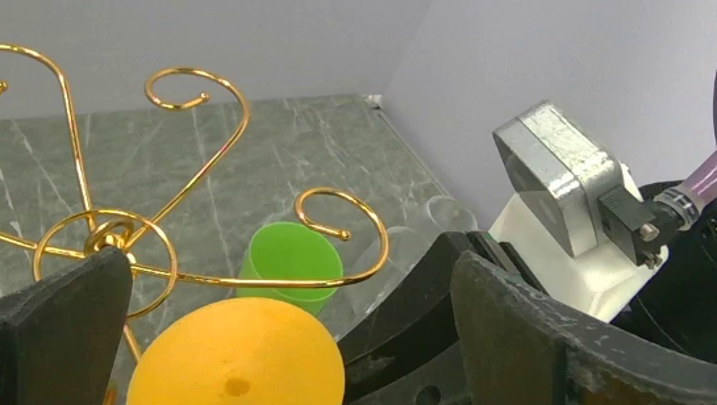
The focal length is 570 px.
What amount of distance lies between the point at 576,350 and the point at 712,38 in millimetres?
706

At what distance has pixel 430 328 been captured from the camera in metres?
0.22

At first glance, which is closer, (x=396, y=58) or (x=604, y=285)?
(x=604, y=285)

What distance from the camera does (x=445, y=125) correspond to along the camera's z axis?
0.96m

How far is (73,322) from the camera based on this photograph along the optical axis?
0.11m

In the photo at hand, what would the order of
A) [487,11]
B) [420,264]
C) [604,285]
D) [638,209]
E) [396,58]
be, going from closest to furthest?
[638,209] < [604,285] < [420,264] < [487,11] < [396,58]

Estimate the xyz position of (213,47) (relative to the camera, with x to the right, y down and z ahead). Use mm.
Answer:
(-199, -212, 761)

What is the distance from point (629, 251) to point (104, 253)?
154 millimetres

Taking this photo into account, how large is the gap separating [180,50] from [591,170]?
0.66 m

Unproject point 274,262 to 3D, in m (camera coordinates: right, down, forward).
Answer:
(-0.076, 0.053, 0.506)

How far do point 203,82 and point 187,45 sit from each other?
0.07 metres

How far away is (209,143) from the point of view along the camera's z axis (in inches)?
30.54

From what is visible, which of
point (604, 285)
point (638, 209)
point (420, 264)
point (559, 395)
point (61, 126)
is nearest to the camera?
point (559, 395)

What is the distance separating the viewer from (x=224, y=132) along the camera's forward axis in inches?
31.69

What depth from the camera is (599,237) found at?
0.20m

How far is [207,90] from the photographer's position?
814 millimetres

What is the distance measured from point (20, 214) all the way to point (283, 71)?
44.0cm

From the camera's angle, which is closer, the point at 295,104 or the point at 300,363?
the point at 300,363

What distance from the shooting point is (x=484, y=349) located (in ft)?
0.41

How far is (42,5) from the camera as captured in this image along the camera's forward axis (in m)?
0.59

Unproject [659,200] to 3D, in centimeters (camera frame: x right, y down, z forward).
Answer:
(9.1, -0.1, 18.0)

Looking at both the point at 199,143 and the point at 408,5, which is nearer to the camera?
the point at 199,143

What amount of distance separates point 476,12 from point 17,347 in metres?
0.89
